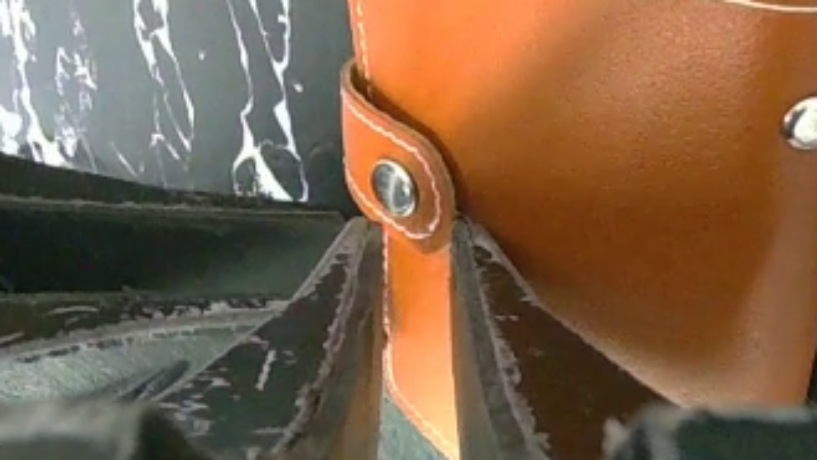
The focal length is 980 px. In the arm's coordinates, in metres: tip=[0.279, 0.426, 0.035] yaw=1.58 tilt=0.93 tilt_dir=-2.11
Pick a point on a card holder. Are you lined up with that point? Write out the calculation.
Card holder: at (612, 73)
Where the gripper would land if it went straight down: (432, 243)
Error right in the picture: about 0.029 m
Error up in the picture: about 0.037 m
Picture right, in the arm's axes = (cos(yaw), sin(yaw)) = (cos(1.58), sin(1.58)) = (-0.009, 1.000)
Picture up, in the arm's axes = (-sin(yaw), cos(yaw)) = (-1.000, -0.009)
Move = error right * picture right + error up * picture up = 0.029 * (-0.009, 1.000) + 0.037 * (-1.000, -0.009) = (-0.037, 0.029) m
Goal = tip + move = (0.279, 0.426) + (-0.037, 0.029) = (0.242, 0.455) m
Distance to move = sqrt((-0.037)^2 + 0.029^2) = 0.047 m
Lined up (within 0.02 m)? 0.047 >= 0.02, so no
